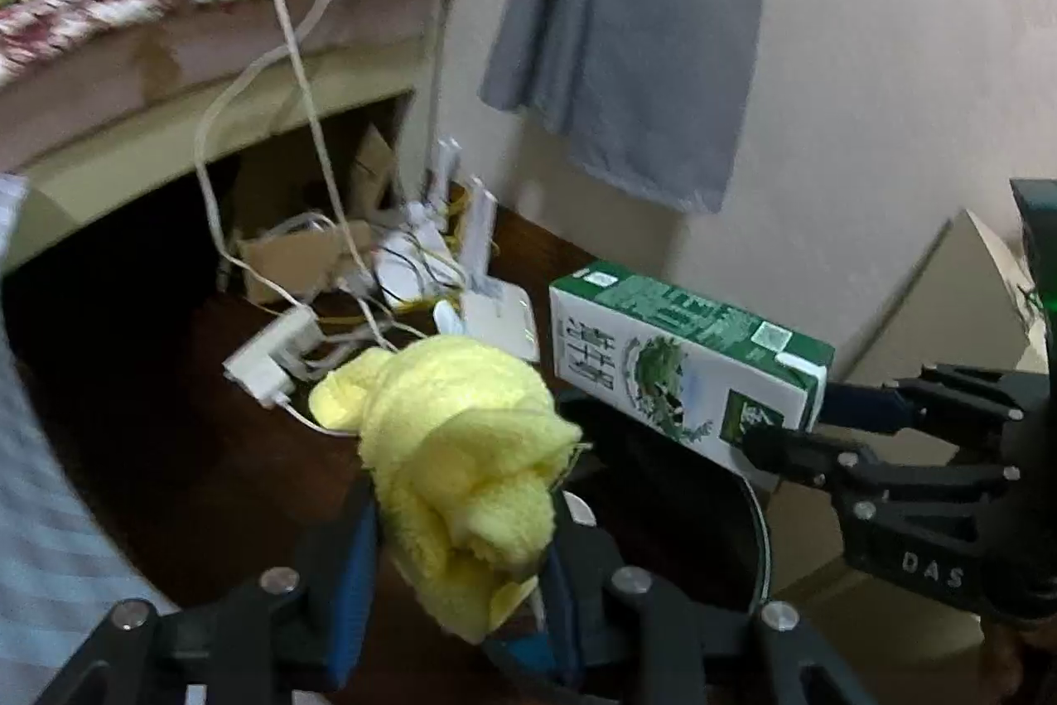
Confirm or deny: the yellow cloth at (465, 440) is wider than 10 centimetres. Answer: No
